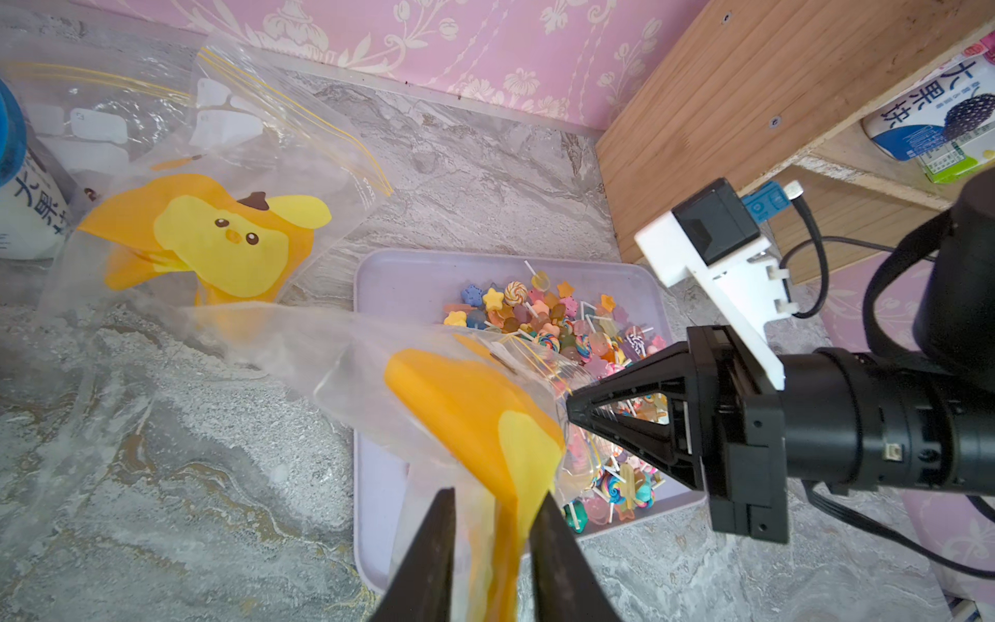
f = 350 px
Query: Straight-line distance, gripper fingertips to the ziploc bag at x=219, y=214, in mm?
Result: 234 millimeters
Query: Check the distance from my fingertips to the lilac tray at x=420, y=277. In mm, please.
Result: 282 millimeters
